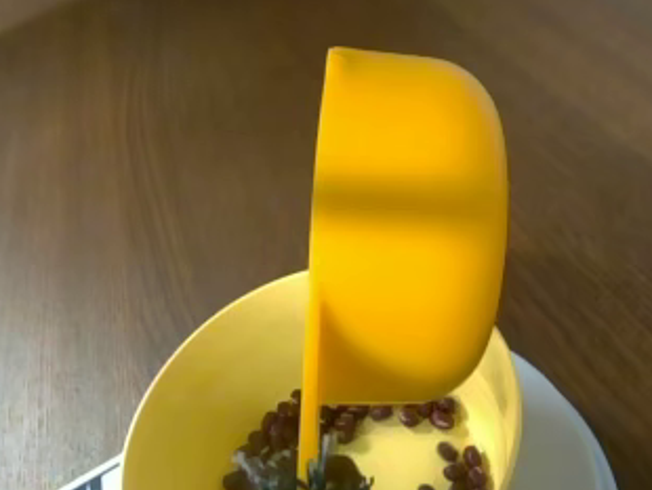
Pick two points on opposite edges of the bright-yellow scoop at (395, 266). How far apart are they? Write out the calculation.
Real size ≈ 2.9 cm
Endpoints: (311, 262), (502, 272)
Apparent size = sqrt((502 - 311)^2 + (272 - 262)^2) = 191 px
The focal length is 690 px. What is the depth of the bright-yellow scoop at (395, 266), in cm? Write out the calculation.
Distance = focal length * real size / apparent size = 690 * 2.9 / 191 = 10.5 cm
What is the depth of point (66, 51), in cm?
73.2
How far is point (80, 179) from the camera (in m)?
0.52
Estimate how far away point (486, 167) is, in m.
0.10
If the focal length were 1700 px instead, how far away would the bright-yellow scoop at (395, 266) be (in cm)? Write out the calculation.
Distance = focal length * real size / apparent size = 1700 * 2.9 / 191 = 25.8 cm
